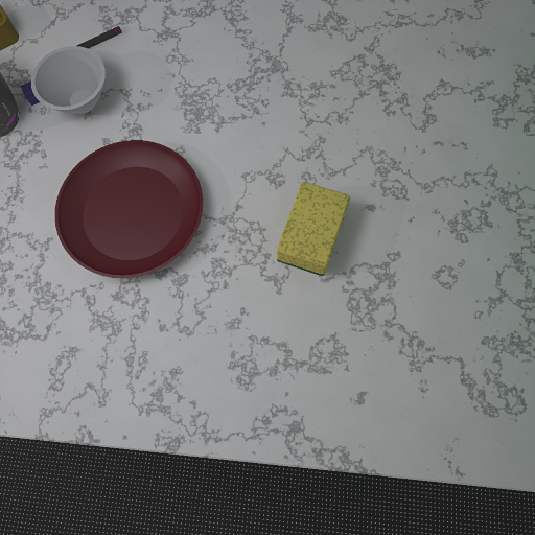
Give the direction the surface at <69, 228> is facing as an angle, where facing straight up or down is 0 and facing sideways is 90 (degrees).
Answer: 35°
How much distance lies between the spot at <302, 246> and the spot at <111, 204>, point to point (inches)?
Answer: 9.7 in
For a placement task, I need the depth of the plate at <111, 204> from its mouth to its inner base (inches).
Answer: 0.7 in
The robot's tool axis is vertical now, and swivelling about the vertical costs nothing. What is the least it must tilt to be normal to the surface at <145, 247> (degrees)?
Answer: 0°
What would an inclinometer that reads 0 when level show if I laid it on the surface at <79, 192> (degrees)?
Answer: 31°
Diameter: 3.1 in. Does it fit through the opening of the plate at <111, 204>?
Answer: yes
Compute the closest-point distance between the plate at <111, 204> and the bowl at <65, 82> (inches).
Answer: 2.0 in
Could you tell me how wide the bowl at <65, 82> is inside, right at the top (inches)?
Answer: 3.3 in
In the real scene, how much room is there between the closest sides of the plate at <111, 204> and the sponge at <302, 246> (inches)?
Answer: 3.8 in
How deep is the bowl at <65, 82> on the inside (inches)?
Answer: 1.8 in
